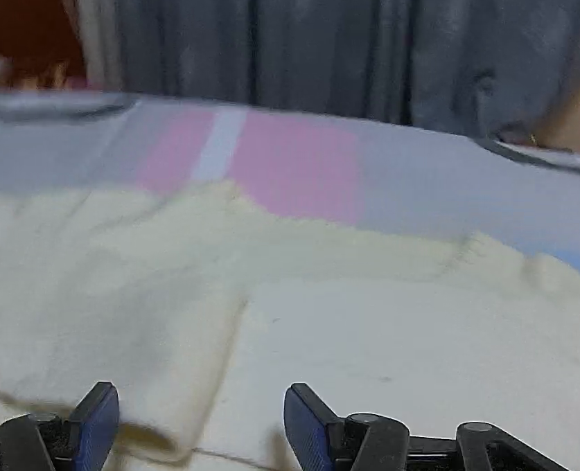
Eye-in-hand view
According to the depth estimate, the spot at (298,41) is 1177 millimeters from the camera.
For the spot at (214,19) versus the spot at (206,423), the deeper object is the spot at (214,19).
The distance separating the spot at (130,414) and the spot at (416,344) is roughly 124 millimeters.
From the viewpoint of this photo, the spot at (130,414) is 168 millimeters away.
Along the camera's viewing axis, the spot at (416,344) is 219 millimeters out.
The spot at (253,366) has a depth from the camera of 204 millimeters.
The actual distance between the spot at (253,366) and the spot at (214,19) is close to 1113 millimeters.
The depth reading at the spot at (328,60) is 1207 millimeters.
